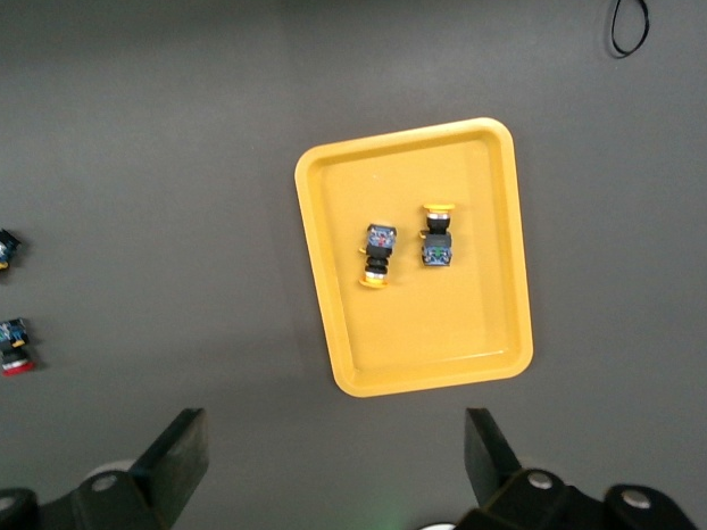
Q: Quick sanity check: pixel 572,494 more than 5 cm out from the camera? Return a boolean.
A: true
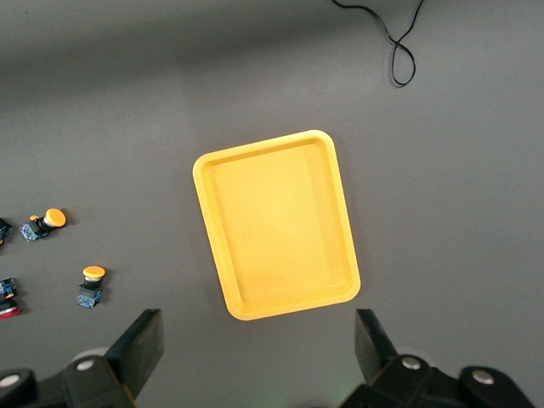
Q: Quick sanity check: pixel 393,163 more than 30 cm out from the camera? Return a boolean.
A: true
